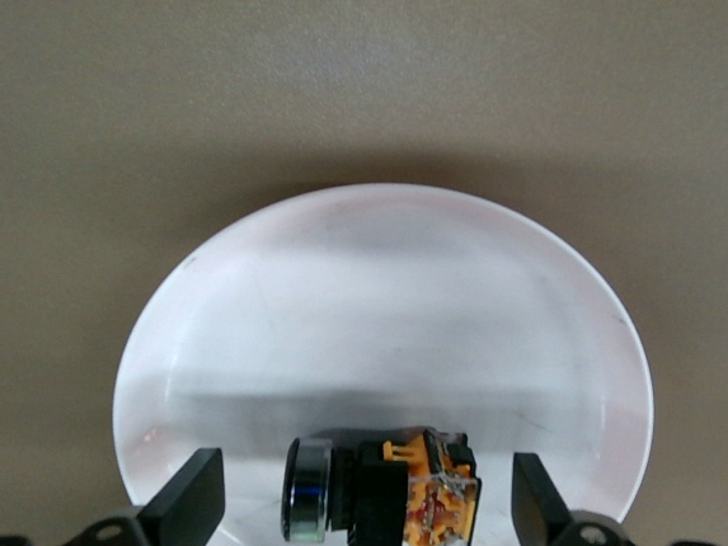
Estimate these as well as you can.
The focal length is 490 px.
Estimate the distance from the fingertips to the plate at (371, 305). Answer: About 0.054m.
